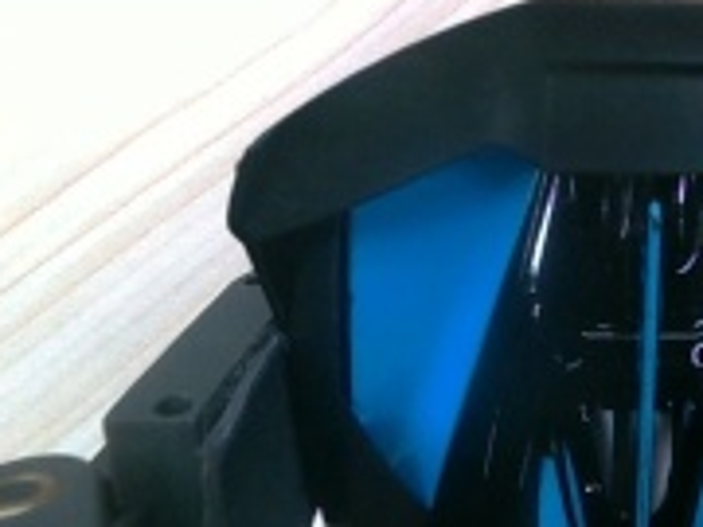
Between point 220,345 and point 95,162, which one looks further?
point 95,162

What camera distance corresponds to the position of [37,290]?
0.230 meters

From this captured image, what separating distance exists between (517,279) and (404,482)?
0.067ft

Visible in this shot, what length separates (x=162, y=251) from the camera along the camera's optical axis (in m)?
0.230

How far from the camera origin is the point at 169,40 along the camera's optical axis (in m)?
0.255

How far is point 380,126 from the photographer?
0.231ft

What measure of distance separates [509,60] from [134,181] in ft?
0.606

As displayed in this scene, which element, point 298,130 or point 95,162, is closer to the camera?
point 298,130

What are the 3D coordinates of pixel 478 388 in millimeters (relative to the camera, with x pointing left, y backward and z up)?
(-11, -73, -11)

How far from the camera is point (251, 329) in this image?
0.082 metres

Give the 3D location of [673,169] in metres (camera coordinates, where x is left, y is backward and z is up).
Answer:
(-0.026, -0.066, 0.008)

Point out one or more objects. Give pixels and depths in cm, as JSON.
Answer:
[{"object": "blue-and-black toy car", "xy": [642, 372], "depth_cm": 6.9}]

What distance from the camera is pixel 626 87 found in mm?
65

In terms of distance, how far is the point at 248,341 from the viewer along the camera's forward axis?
0.262 feet

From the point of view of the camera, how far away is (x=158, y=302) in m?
0.225

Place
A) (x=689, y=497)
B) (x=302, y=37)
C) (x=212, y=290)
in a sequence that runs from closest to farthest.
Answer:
(x=689, y=497) < (x=212, y=290) < (x=302, y=37)

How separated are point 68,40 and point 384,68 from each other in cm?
21.0
